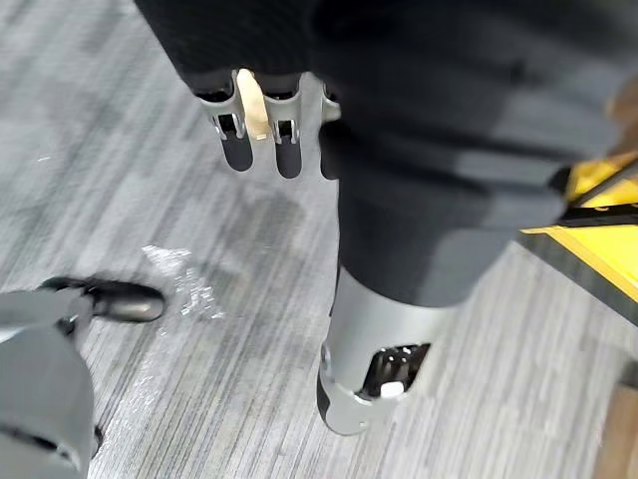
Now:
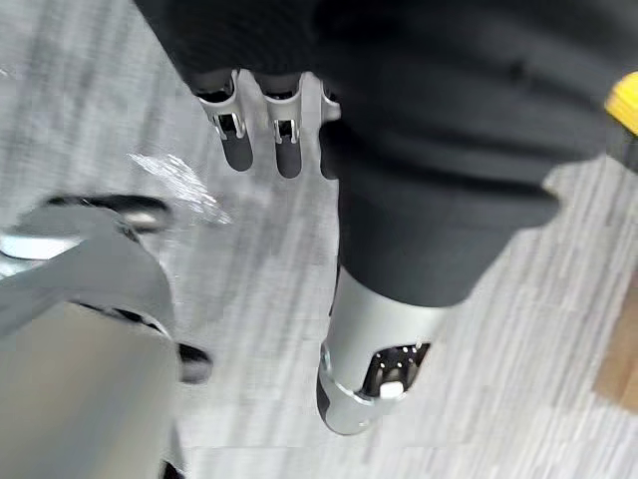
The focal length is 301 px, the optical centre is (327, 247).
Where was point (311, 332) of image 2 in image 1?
[282, 456]
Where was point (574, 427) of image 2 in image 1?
out of view
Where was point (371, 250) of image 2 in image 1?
on the gripper
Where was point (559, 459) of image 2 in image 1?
out of view
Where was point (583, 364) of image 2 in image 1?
out of view
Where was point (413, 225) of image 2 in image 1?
on the gripper
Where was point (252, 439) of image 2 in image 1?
out of view
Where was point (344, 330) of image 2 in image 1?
on the gripper
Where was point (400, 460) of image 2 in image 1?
out of view
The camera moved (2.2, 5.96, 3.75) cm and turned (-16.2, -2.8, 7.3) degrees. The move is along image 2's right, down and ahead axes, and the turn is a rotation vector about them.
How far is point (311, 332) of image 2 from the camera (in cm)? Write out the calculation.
Same point in image 1: (282, 456)
Lens distortion: small
With the camera's turn undone = (282, 456) rotated by (16.2, 2.8, -7.3) degrees = (320, 350)
Disparity in y = 350 - 332 = 18 px
Pixels from centre = 350 - 247 = 103 px
Depth = (focal length × move down - pixels from centre × move ahead) / disparity = (301 × 5.96 - 103 × 3.75) / 18 = (1793.96 - 386.25) / 18 = 1407.71 / 18 = 78.2 cm
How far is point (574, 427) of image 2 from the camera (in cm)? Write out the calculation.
Same point in image 1: out of view, so can't triangulate
Depth ≈ 110.7 cm
